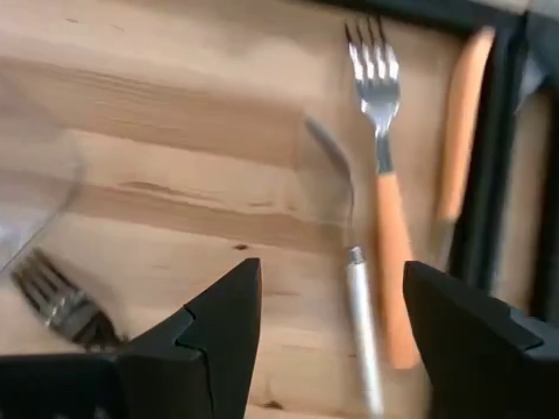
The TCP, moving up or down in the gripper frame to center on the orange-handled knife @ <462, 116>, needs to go 1.2 inches up.
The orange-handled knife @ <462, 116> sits 8.5 inches from the camera.
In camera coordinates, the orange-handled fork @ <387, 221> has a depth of 8.4 inches.
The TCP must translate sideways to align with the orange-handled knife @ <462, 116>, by 3.1 inches to the right.
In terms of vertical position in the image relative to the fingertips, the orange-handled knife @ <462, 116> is further up.
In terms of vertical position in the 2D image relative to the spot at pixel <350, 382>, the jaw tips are further up.
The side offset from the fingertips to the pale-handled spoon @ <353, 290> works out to 0.6 inches to the right.
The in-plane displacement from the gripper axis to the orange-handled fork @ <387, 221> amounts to 1.4 inches to the right and 1.0 inches down.
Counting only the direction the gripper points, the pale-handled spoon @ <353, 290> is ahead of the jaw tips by 3.4 inches.
